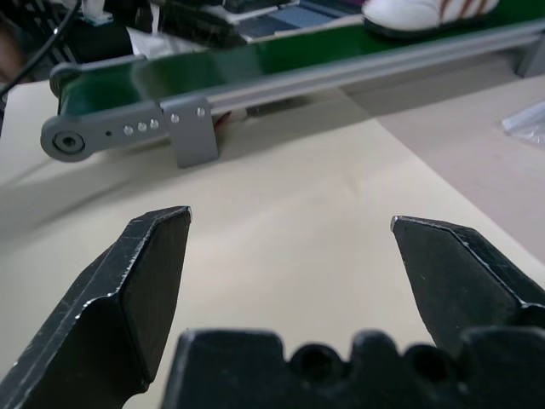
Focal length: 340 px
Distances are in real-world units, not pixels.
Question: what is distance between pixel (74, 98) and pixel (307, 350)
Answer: 0.311 meters

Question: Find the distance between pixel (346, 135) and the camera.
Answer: 0.359 meters

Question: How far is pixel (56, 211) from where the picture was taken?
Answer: 0.299 meters

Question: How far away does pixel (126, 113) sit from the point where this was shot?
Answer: 0.267 meters

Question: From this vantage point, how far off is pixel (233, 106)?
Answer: 0.297 meters

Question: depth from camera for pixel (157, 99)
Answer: 0.282 meters

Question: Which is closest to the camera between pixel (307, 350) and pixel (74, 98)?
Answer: pixel (307, 350)

